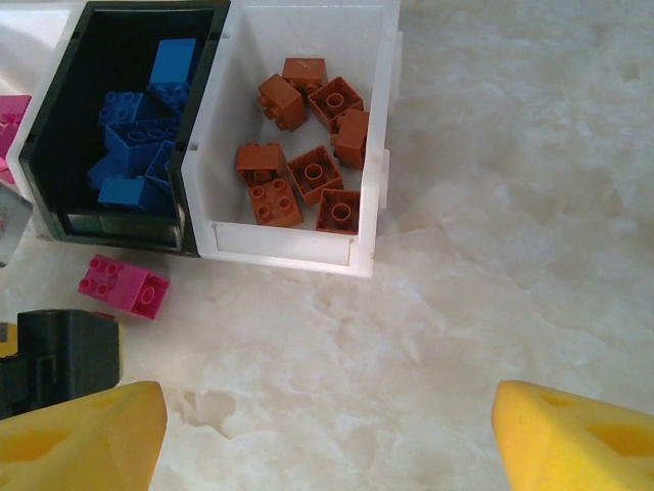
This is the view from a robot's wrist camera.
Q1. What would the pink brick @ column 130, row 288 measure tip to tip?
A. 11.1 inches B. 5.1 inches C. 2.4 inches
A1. C

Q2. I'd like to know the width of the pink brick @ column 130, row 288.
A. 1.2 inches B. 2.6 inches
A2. A

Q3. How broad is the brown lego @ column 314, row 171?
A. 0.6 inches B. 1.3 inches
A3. B

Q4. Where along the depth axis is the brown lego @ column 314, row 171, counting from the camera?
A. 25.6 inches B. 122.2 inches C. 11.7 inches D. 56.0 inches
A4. C

